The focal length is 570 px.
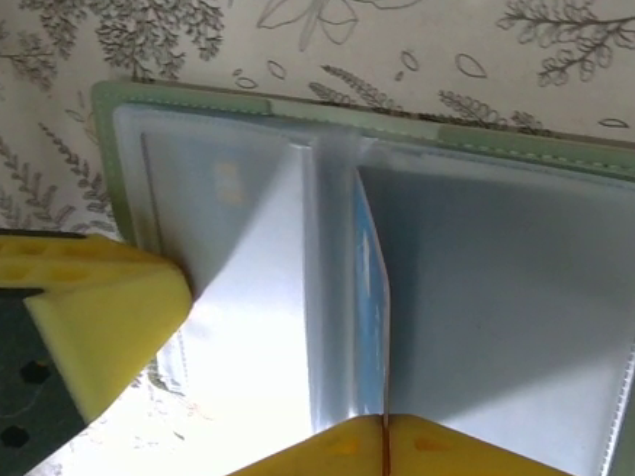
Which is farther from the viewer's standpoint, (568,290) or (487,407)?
(487,407)

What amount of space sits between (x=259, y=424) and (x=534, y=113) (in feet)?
0.434

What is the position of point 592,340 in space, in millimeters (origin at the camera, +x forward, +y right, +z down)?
(113, 57, 21)

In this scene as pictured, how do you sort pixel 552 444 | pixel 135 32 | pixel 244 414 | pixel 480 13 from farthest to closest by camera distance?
pixel 244 414, pixel 135 32, pixel 552 444, pixel 480 13

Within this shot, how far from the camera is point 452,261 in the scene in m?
0.124

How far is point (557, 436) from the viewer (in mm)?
125

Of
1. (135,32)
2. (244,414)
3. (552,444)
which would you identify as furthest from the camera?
(244,414)

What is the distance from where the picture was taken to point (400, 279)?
5.23 inches

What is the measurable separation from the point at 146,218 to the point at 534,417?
12.2cm

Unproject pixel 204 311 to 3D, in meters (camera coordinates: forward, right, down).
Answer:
(0.179, -0.034, 0.022)

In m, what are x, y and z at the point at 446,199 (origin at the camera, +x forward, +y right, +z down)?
(0.120, 0.028, -0.008)

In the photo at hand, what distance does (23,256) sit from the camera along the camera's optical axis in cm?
15.5

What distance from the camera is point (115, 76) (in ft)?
0.546

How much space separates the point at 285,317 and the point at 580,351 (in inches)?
3.09

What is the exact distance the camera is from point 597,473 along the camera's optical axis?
0.123 metres

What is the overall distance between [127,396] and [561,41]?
7.90 inches

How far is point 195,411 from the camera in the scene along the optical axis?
206 millimetres

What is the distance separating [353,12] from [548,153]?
0.050 meters

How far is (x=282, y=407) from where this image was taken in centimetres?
17.7

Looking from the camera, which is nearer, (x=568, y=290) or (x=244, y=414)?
(x=568, y=290)

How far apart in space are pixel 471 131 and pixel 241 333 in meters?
0.095

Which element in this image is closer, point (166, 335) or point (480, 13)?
point (480, 13)

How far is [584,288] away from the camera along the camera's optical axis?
11.0cm
